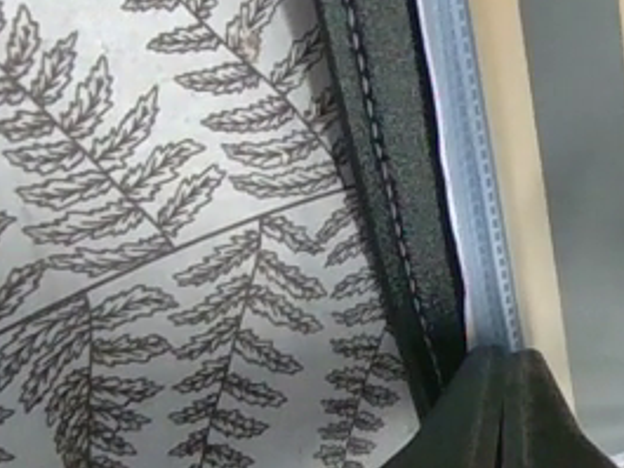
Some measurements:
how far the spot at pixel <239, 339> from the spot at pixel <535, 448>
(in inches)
1.7 in
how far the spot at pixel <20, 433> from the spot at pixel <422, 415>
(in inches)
2.2 in
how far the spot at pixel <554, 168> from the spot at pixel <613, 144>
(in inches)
0.3 in
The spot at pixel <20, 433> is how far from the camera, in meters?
0.118 m
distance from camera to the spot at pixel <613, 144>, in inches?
5.2 in
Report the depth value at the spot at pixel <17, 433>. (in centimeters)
11.8 cm
